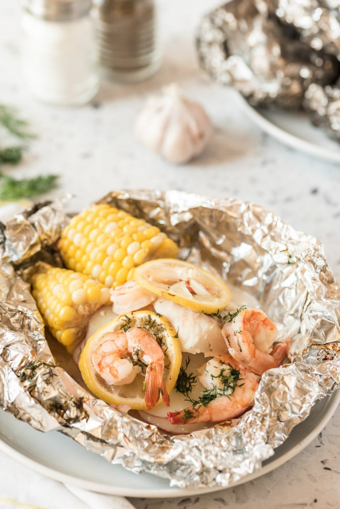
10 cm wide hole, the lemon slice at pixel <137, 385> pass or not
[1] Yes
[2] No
1
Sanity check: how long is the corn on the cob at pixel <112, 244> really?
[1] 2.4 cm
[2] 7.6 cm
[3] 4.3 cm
2
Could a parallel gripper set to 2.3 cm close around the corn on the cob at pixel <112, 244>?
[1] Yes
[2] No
2
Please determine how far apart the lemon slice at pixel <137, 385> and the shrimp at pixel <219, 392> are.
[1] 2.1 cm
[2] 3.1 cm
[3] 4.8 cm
3
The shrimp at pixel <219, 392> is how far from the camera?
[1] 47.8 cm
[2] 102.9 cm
1
